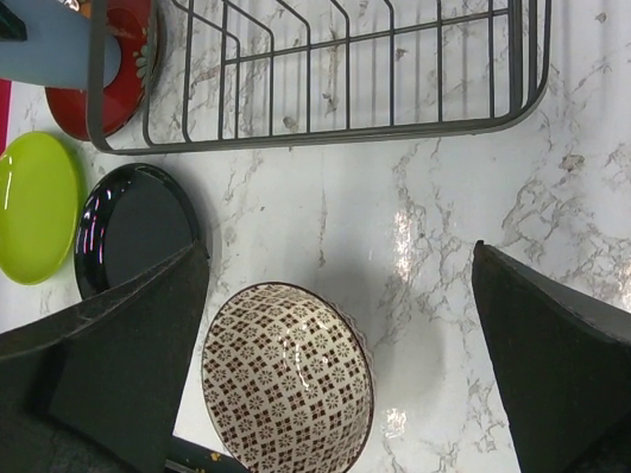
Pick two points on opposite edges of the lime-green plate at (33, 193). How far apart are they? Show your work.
Real span ≈ 15.0 cm
Opposite edges: (18, 281), (46, 134)
Apparent span = √((46 − 18)² + (281 − 134)²) = 150 px
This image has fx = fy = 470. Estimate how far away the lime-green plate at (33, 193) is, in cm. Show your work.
Distance from the camera = focal length × real span ÷ apparent span = 470 × 15.0 ÷ 150 = 47.0 cm
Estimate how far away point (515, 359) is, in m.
0.112
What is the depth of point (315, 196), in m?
0.332
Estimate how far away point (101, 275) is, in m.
0.414
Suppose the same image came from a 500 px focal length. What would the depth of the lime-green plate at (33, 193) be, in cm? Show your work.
Distance from the camera = focal length × real span ÷ apparent span = 500 × 15.0 ÷ 150 = 50.0 cm
